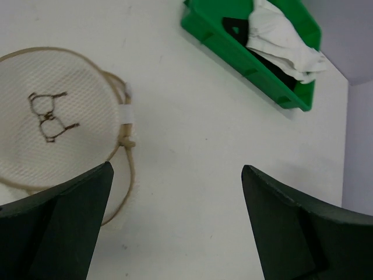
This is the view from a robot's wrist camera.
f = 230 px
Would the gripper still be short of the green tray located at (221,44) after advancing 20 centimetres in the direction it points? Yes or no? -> yes
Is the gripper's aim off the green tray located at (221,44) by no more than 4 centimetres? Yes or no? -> no
